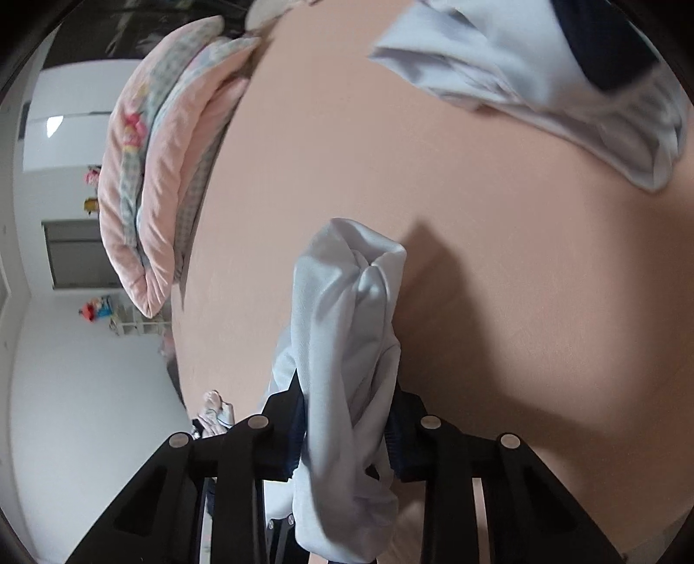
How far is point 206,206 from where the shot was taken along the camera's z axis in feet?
1.87

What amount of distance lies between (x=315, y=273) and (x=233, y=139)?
508 mm

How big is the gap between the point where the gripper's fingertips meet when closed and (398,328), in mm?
35

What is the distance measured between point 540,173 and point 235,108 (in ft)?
2.13

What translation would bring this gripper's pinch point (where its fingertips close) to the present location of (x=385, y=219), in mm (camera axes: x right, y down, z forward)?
(21, -82, 16)

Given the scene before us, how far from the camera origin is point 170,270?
74.0 centimetres

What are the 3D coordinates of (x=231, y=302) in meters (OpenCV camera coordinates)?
(-0.169, 0.003, 0.368)

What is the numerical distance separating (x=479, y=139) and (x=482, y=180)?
0.02m

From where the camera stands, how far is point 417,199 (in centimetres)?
12.7

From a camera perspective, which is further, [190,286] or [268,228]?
[190,286]

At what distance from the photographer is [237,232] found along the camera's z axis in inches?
13.93

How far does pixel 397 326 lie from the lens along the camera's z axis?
137 millimetres

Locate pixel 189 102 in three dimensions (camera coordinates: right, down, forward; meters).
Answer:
(-0.333, -0.423, 0.372)

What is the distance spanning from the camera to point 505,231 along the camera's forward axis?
9.2cm

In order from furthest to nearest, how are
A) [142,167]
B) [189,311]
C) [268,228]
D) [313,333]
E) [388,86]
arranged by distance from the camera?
[189,311] → [142,167] → [268,228] → [388,86] → [313,333]

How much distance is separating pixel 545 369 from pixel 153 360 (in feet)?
9.39

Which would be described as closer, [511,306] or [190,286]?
[511,306]

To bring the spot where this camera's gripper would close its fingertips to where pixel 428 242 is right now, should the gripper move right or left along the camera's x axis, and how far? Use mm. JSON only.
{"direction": "right", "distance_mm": 39}

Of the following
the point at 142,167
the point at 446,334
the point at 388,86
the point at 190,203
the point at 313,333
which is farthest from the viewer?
the point at 190,203

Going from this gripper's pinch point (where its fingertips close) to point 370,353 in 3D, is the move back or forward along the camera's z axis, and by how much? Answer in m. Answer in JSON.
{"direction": "back", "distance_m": 0.035}

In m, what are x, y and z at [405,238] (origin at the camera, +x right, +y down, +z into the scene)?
(0.031, -0.032, 0.133)

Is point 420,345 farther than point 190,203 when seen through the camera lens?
No

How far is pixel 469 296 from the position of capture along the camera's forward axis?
0.11m

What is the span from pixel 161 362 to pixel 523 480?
111.66 inches

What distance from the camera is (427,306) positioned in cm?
12.3

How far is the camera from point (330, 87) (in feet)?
0.61
